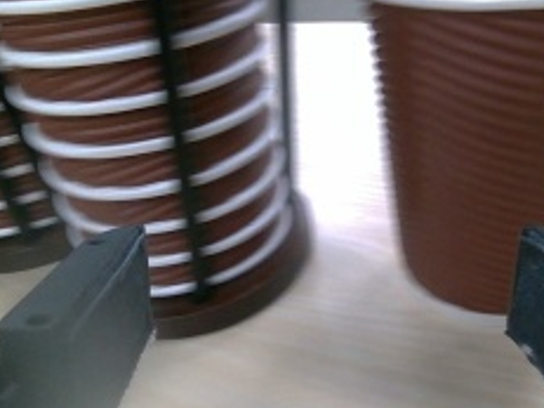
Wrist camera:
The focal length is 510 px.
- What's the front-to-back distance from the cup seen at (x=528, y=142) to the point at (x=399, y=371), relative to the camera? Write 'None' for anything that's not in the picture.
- approx. 2.6 cm
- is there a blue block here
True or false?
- false
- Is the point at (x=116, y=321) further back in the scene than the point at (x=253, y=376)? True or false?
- false
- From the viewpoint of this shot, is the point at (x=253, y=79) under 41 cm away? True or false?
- true
